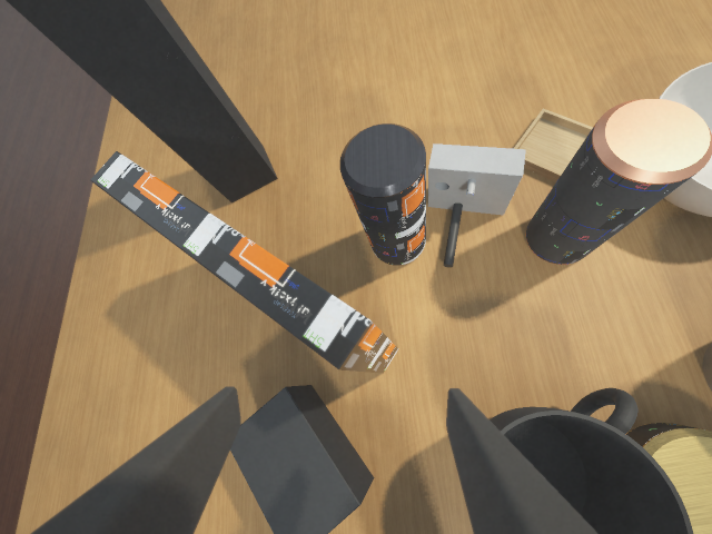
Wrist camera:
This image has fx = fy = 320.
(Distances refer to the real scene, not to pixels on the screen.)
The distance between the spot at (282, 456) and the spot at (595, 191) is 10.1 inches.
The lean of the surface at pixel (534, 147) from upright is 90°.
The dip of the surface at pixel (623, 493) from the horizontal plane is 84°.
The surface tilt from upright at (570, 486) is 90°.
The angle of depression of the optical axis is 68°.
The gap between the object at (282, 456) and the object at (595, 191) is 8.9 inches.
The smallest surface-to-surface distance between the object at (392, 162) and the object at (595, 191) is 3.5 inches.
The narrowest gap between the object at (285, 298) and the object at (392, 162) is 2.4 inches.
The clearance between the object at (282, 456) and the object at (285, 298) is 1.8 inches.
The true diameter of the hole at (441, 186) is 0.5 inches.
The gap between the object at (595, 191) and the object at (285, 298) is 5.7 inches.
